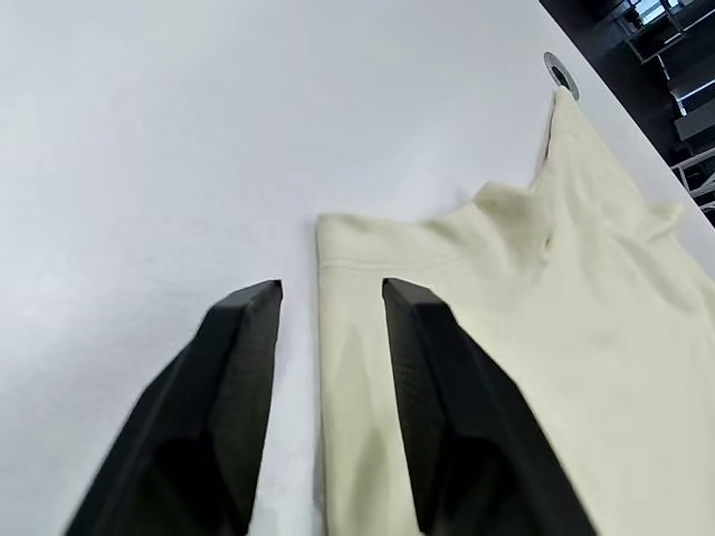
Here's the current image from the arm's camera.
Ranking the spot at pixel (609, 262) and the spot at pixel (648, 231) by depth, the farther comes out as the spot at pixel (648, 231).
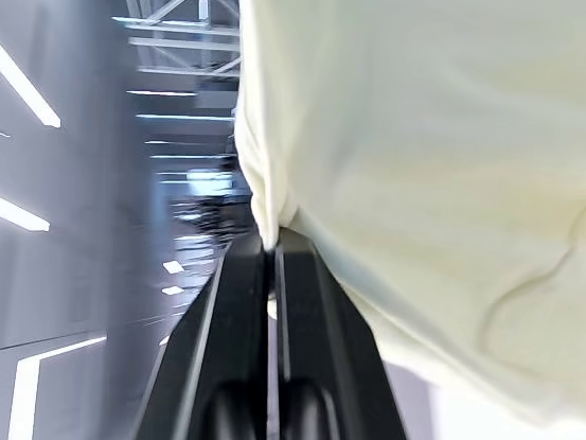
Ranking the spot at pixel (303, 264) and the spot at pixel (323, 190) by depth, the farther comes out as the spot at pixel (323, 190).
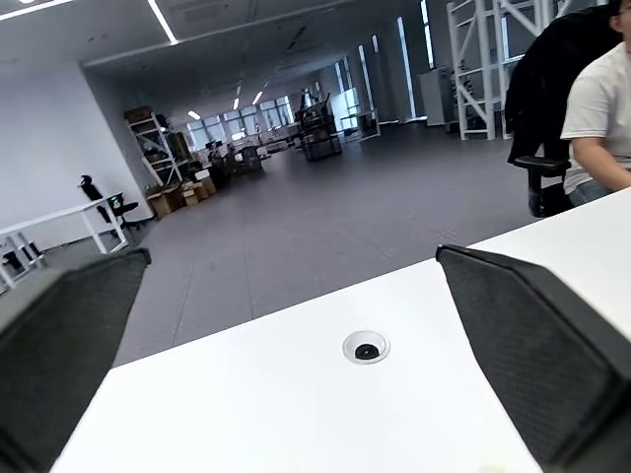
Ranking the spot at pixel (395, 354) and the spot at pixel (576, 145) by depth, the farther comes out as the spot at pixel (576, 145).
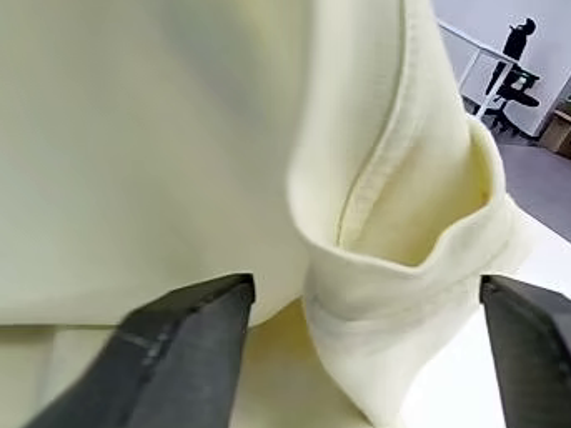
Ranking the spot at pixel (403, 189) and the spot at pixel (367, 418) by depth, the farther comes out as the spot at pixel (367, 418).
